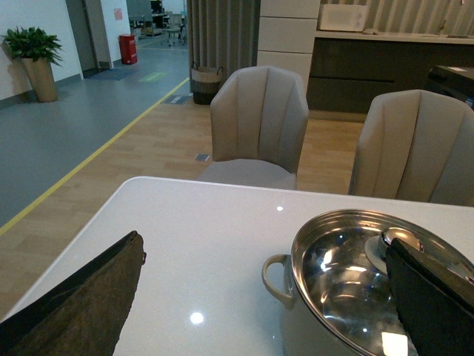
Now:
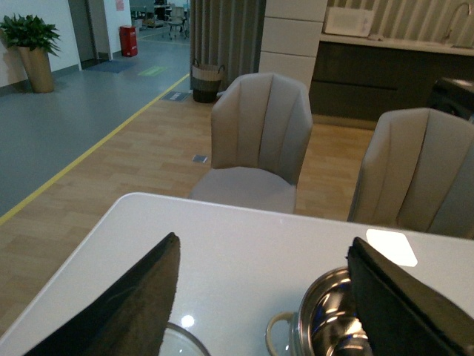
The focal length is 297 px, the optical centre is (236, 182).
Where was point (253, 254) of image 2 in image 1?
[253, 223]
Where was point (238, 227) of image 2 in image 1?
[238, 201]
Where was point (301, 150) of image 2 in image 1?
[299, 138]
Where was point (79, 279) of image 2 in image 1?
[90, 248]
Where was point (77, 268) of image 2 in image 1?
[87, 239]
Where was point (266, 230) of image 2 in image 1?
[265, 203]
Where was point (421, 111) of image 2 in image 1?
[412, 92]
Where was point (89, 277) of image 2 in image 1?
[99, 246]
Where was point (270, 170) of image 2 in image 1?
[270, 161]
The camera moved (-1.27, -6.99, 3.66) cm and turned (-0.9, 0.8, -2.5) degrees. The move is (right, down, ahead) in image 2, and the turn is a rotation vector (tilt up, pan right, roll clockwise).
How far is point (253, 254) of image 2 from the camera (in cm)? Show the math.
Match in image 1: (253, 223)
Lens distortion: small
Without the rotation = (253, 223) rotated by (0.9, -0.8, 2.5) degrees = (247, 219)
Shift in y = 219 - 254 = -35 px
Pixels from centre = 219 - 182 = 37 px
Depth = (focal length * move down - pixels from centre * move ahead) / shift = (297 * (-6.99) - 37 * 3.66) / (-35) = (-2076.03 - 135.42) / (-35) = -2211.45 / (-35) = 63.2 cm
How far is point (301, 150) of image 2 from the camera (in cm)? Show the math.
Match in image 1: (299, 138)
Lens distortion: small
Without the rotation = (299, 138) rotated by (0.9, -0.8, 2.5) degrees = (297, 136)
Shift in y = 136 - 150 = -14 px
Pixels from centre = 136 - 182 = -46 px
Depth = (focal length * move down - pixels from centre * move ahead) / shift = (297 * (-6.99) - (-46) * 3.66) / (-14) = (-2076.03 - (-168.36)) / (-14) = -1907.67 / (-14) = 136.3 cm
